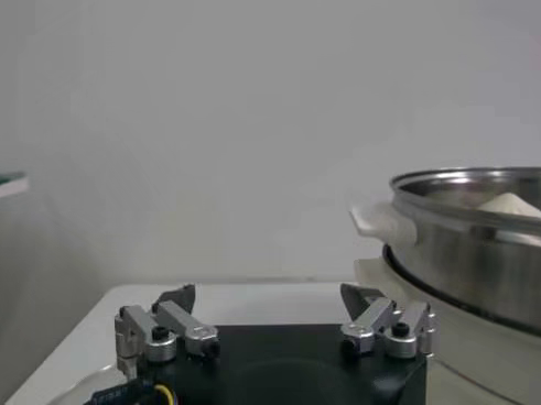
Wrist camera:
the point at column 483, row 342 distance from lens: 251 millimeters.
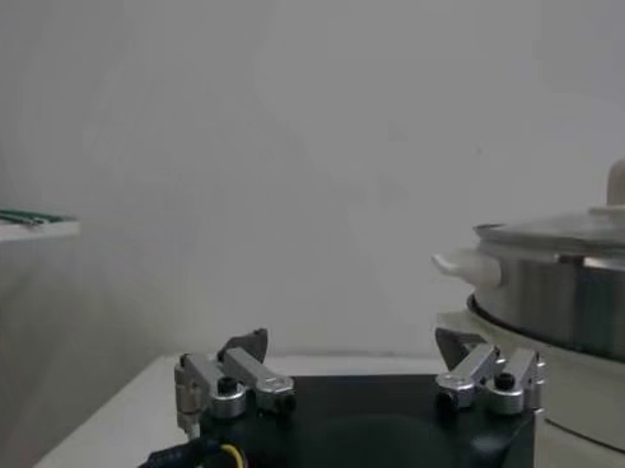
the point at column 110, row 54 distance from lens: 662 millimeters.
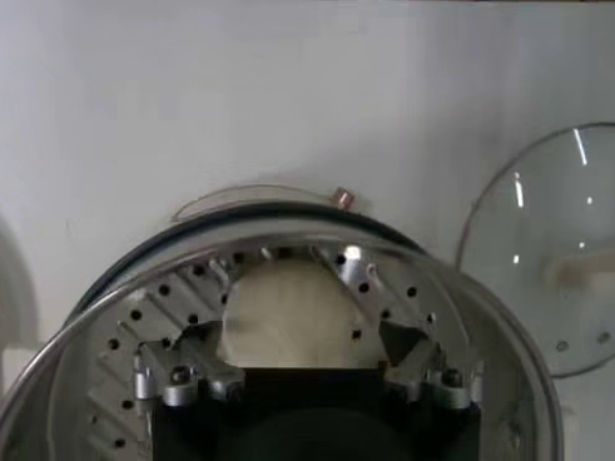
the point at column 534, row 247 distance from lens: 457 millimeters.
